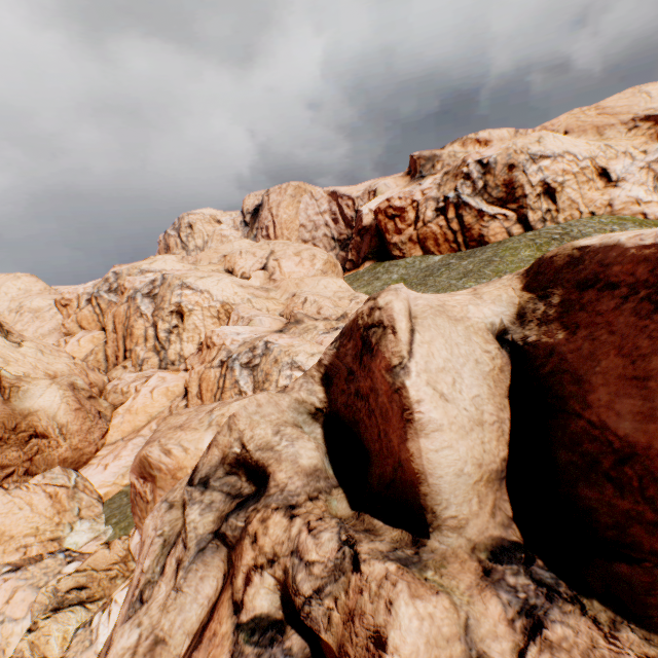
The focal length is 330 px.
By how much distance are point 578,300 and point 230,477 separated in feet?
17.6

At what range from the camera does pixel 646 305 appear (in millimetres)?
2818

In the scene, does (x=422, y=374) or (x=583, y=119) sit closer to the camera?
(x=422, y=374)

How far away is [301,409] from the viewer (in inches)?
211

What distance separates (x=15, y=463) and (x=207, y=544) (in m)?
25.6

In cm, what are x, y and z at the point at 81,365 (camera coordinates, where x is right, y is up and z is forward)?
(-2499, -369, 3325)

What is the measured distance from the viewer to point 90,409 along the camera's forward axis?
2800 cm

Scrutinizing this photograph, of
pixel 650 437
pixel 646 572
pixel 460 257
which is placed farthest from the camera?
pixel 460 257

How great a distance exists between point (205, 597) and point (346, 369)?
138 inches

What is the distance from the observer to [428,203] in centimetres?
5494

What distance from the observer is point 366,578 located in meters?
2.69

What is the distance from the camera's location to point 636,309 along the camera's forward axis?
290 centimetres

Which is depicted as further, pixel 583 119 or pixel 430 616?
pixel 583 119

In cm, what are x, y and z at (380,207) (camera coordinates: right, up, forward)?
(968, 2270, 6131)

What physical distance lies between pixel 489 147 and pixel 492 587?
212ft

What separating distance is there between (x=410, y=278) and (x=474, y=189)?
1705 centimetres

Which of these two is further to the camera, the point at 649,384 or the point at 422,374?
the point at 422,374

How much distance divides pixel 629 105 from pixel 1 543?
9043 centimetres

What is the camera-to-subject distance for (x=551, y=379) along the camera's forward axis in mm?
3646

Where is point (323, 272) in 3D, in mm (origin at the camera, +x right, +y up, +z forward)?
(-1004, 9953, 58438)

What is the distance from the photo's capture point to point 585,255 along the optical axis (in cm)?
377

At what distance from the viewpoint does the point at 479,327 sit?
4.28 meters

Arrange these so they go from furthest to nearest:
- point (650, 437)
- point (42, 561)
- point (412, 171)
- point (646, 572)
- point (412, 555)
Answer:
1. point (412, 171)
2. point (42, 561)
3. point (412, 555)
4. point (650, 437)
5. point (646, 572)
